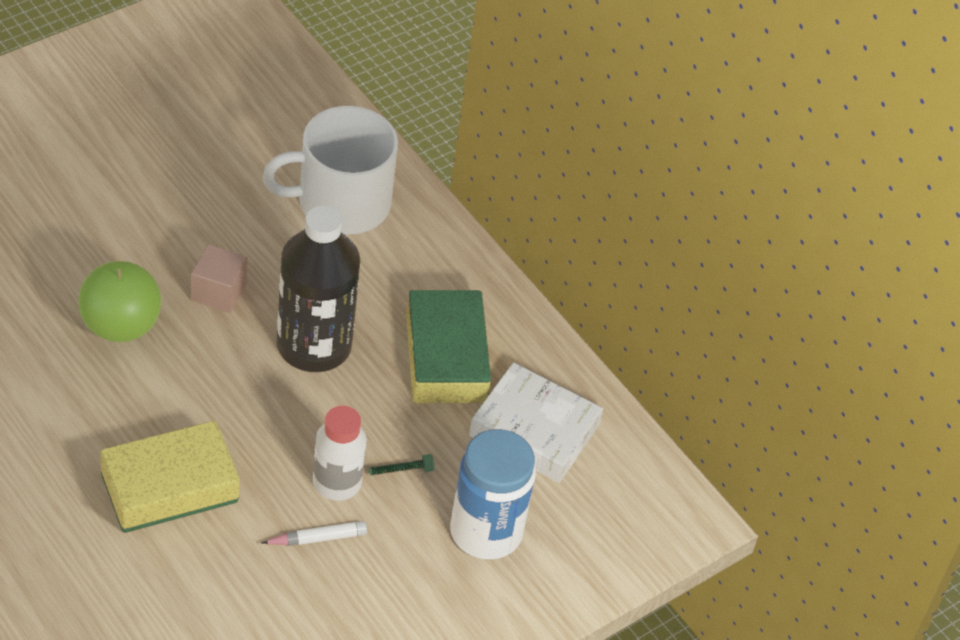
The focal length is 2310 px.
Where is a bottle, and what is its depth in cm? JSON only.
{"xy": [339, 454], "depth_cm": 191.8}
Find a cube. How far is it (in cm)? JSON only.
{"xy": [219, 278], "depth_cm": 205.5}
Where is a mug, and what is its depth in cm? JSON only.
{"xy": [348, 153], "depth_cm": 219.1}
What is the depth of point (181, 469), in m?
1.929
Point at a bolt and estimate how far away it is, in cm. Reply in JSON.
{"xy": [405, 466], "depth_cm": 198.3}
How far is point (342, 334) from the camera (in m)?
2.022
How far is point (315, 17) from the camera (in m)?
3.503
